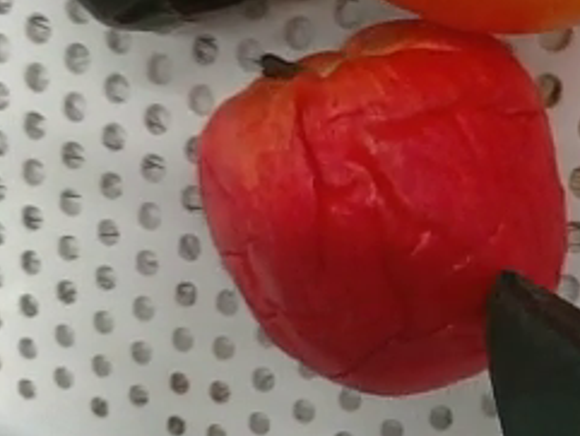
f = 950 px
How wide does the hand have to open to take the apple in inches? Reply in plain English.
Answer:
The apple is approximately 2.3 inches in width.
